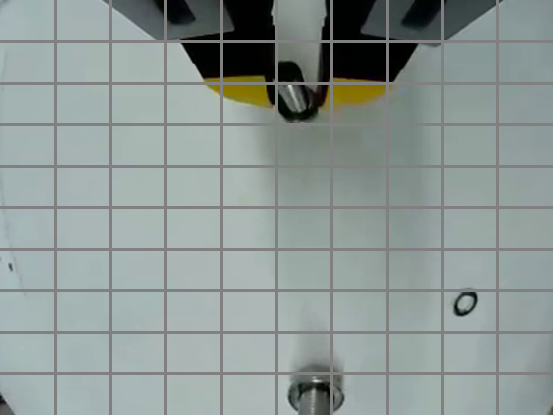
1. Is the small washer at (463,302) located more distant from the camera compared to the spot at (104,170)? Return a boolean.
False
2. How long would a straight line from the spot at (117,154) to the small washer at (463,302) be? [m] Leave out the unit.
0.236
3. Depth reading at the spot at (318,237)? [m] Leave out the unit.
0.146
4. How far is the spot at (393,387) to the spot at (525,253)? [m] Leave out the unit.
0.129
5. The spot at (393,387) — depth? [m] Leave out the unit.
0.152
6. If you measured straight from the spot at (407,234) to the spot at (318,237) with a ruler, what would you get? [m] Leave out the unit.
0.048
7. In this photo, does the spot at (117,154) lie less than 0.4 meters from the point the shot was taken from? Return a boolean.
True
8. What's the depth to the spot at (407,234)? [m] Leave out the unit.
0.138
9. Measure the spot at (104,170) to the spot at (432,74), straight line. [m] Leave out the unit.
0.207
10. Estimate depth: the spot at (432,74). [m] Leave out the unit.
0.123
